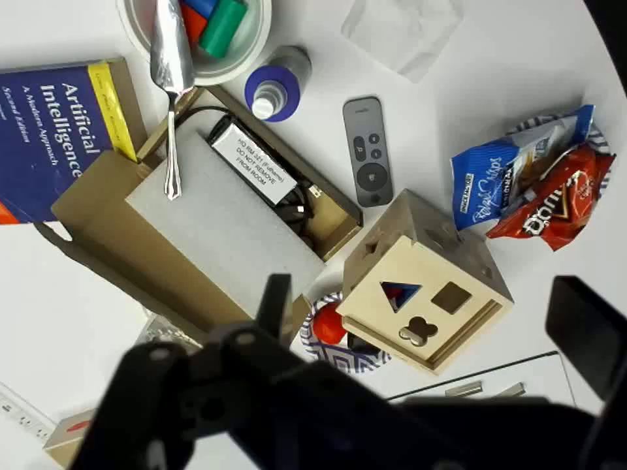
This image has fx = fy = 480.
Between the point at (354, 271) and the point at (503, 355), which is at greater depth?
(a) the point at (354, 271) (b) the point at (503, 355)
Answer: (b)
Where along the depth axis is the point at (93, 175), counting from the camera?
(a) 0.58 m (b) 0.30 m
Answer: (a)
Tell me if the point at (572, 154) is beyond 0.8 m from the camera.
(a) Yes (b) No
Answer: (b)
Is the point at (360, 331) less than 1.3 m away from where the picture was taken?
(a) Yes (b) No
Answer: (a)
